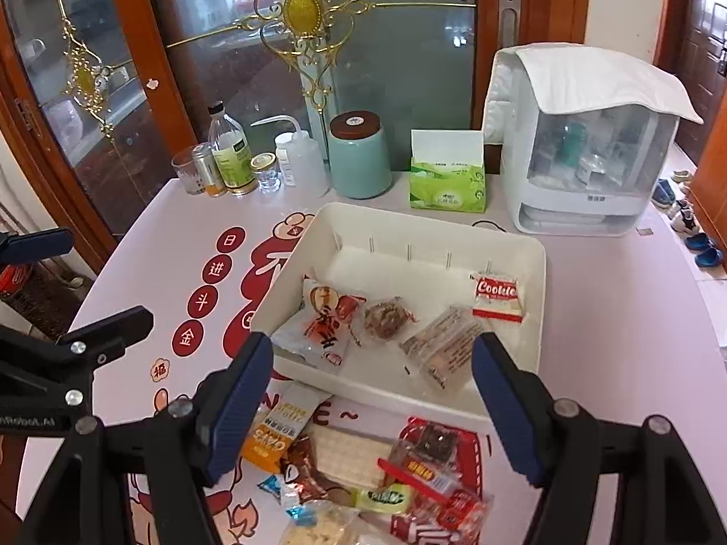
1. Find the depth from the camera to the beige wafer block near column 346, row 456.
31.4 cm
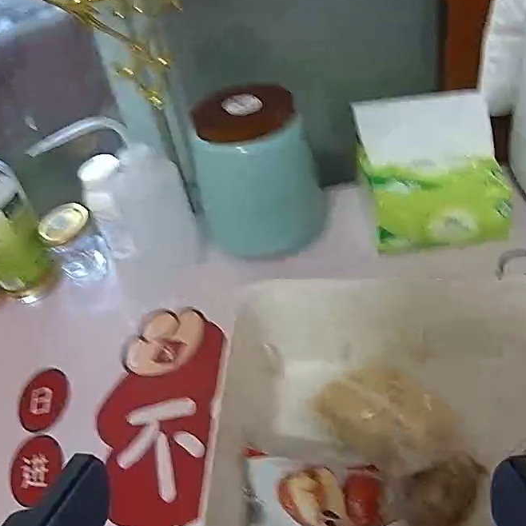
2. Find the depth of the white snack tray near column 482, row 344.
33.4 cm
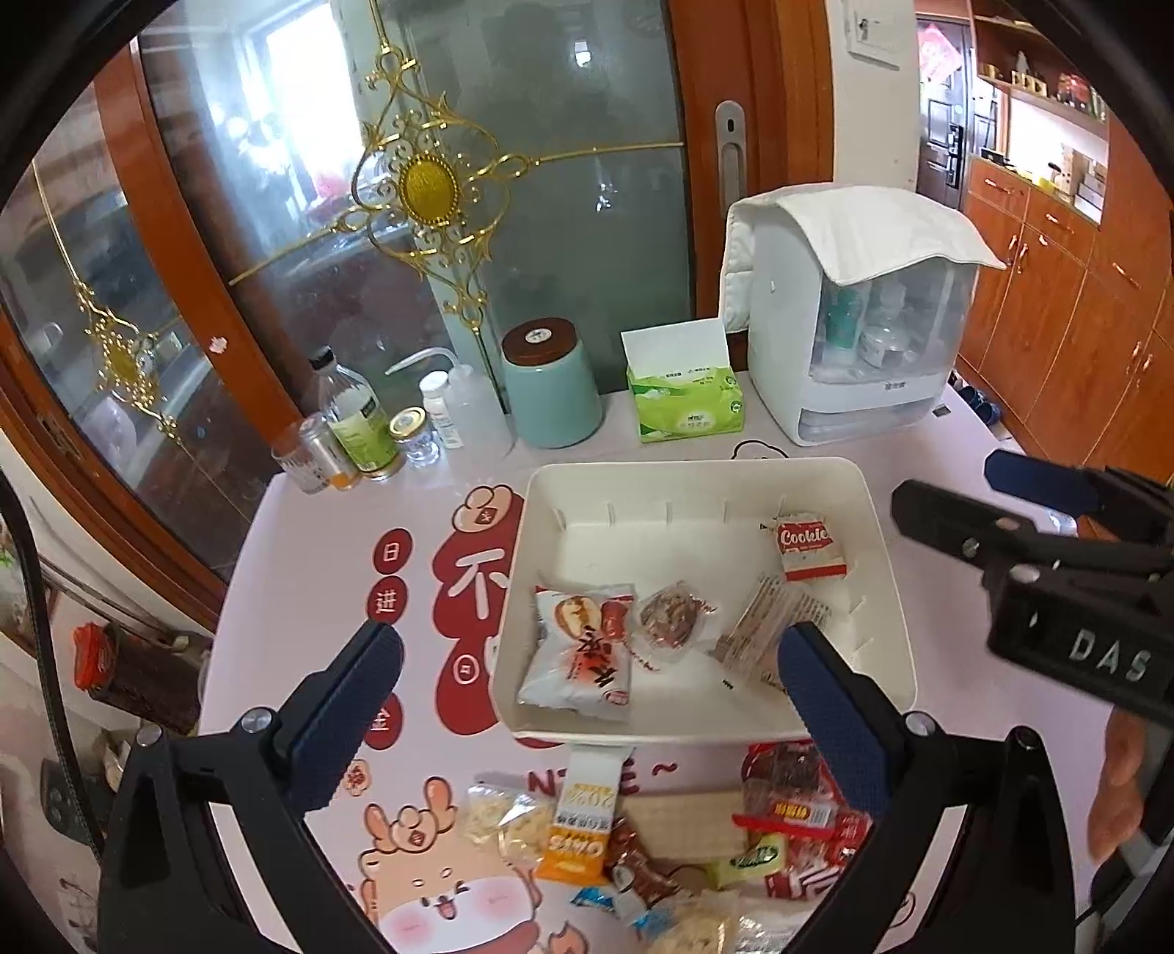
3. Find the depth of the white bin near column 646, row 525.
45.2 cm
